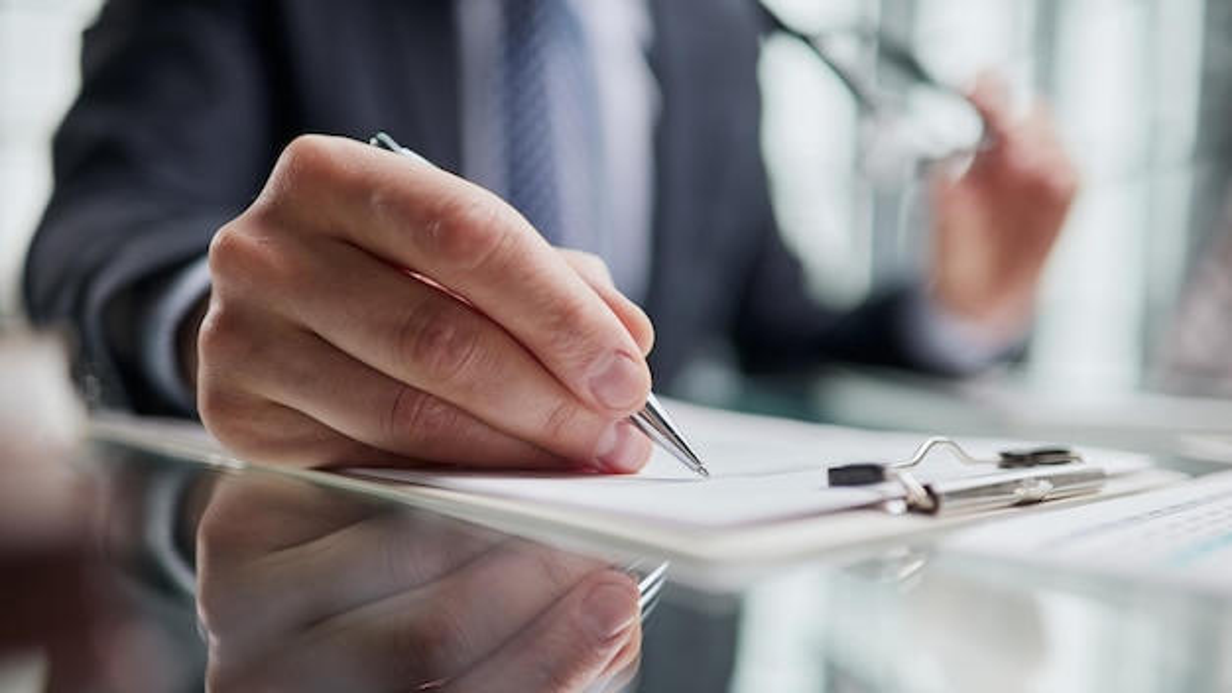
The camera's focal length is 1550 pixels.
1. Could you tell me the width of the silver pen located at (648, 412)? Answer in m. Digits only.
0.009
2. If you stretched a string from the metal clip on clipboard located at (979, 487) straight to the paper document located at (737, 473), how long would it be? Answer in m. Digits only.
0.071
